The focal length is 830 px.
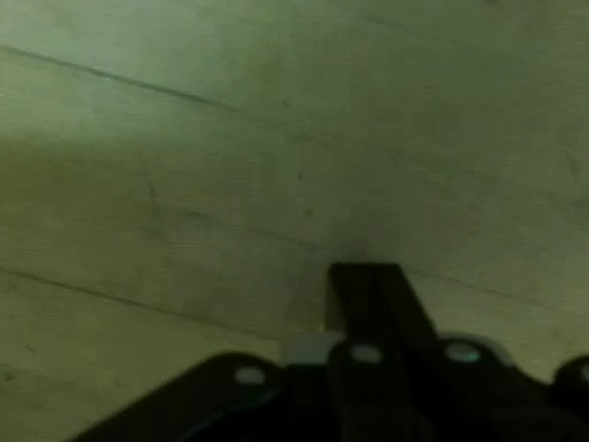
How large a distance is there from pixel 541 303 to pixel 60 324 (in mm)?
103

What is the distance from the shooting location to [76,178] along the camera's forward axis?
0.547 feet

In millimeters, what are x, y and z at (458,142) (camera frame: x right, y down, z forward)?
(32, -15, 168)

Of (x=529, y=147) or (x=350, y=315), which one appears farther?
(x=529, y=147)

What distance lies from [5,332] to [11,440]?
28mm

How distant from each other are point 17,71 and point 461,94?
8.6 cm

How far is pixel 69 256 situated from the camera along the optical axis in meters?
0.173

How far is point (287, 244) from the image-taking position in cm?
17.4

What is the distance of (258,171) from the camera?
16.8 centimetres

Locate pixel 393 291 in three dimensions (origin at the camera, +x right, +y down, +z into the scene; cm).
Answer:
(1.8, 1.3, 15.5)

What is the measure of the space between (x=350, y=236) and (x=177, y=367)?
48 mm

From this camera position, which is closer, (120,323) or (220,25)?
(220,25)

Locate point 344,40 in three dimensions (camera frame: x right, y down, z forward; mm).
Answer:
(9, -34, 160)

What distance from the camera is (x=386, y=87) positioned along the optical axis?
0.536 ft

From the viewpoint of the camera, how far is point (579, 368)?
0.126 m

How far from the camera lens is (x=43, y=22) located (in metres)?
0.156

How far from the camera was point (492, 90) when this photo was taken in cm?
16.5

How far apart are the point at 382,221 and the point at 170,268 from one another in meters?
0.045

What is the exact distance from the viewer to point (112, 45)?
158 millimetres

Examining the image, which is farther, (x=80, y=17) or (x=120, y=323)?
(x=120, y=323)
